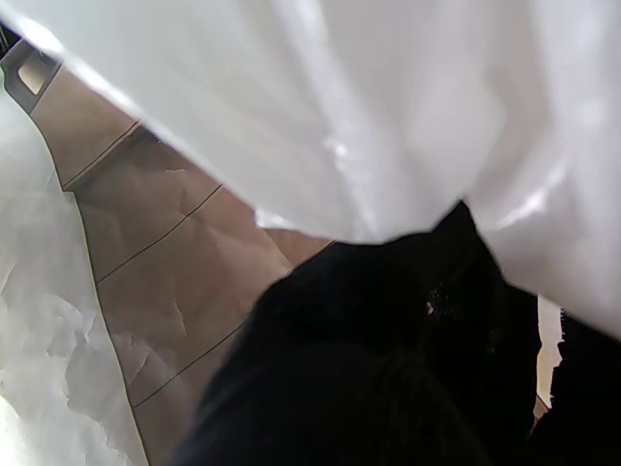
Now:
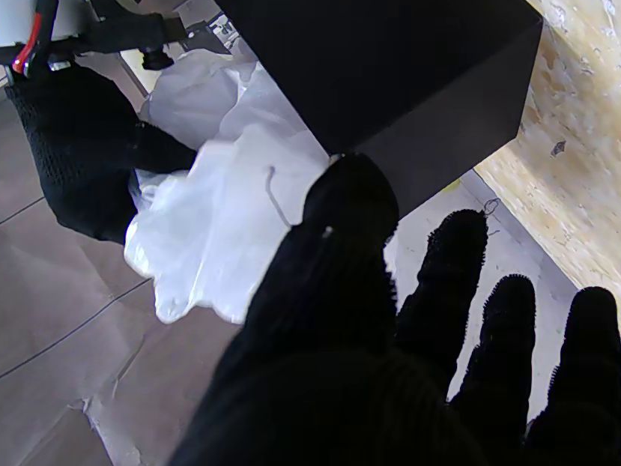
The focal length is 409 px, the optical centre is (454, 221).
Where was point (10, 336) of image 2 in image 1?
[222, 303]
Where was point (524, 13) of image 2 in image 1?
out of view
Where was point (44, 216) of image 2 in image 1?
[227, 199]
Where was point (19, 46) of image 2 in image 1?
moved
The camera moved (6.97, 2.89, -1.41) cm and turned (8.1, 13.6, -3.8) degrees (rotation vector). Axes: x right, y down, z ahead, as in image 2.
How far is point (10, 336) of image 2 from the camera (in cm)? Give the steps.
Same point in image 1: (222, 303)
Lens distortion: too large to triangulate
Estimated depth ≈ 50.2 cm
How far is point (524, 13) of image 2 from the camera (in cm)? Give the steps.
Same point in image 1: out of view, so can't triangulate
Estimated depth ≈ 24.0 cm
